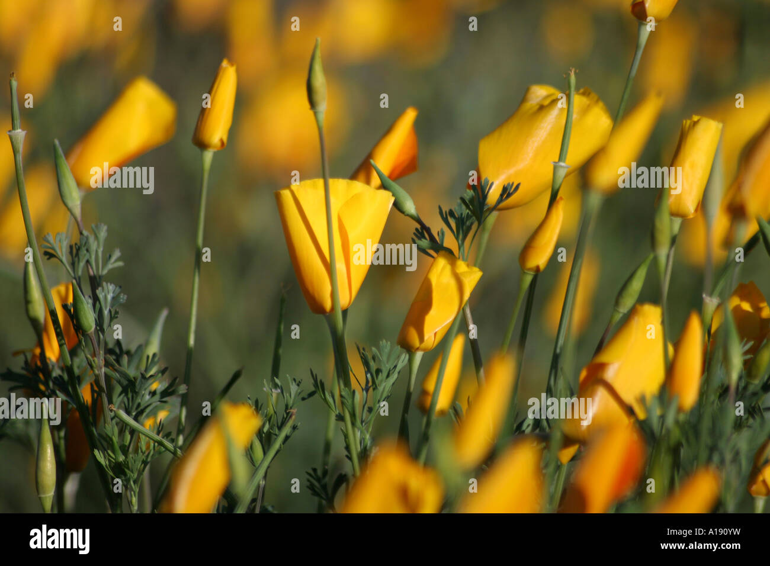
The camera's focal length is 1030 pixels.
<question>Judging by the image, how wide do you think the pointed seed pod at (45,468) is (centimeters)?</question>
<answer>0.5 cm</answer>
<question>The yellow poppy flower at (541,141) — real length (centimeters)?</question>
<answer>3.5 cm</answer>
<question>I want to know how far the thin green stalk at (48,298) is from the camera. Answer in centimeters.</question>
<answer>22.3 cm</answer>
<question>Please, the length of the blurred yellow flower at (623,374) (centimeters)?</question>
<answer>3.4 cm</answer>
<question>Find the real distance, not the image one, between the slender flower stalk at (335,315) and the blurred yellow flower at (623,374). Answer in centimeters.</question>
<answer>6.5 cm</answer>
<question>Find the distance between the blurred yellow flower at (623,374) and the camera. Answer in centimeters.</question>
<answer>22.8 cm</answer>
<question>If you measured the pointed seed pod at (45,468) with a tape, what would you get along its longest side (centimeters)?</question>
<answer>2.1 cm</answer>
